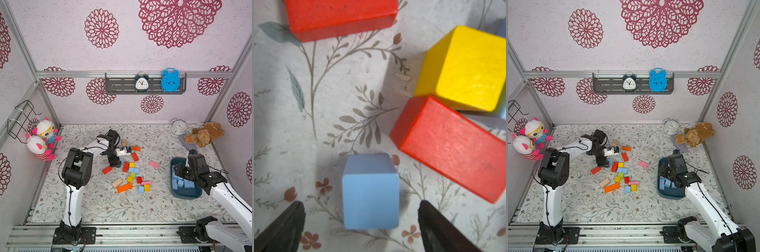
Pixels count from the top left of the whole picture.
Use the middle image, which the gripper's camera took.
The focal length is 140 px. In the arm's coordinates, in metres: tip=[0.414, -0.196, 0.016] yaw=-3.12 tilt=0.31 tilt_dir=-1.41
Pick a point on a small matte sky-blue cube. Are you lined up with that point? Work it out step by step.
Small matte sky-blue cube: pixel (370, 195)
Going straight down, the gripper lands at: (364, 207)
Error right in the picture ≈ 0.003 m
Error up in the picture ≈ 0.020 m
Picture right, in the arm's axes = (cos(yaw), sin(yaw)) = (cos(-3.12), sin(-3.12)) = (-1.000, -0.022)
Picture up, in the arm's axes = (-sin(yaw), cos(yaw)) = (0.022, -1.000)
Move = error right × picture right + error up × picture up = 0.003 × (-1.000, -0.022) + 0.020 × (0.022, -1.000) = (-0.003, -0.020) m
Goal = tip + move = (0.414, -0.196) + (-0.003, -0.020) = (0.411, -0.216) m
Distance to move = √((-0.003)² + (-0.020)²) = 0.02022 m
Lined up (within 0.02 m)? 0.02022 ≥ 0.02, so no
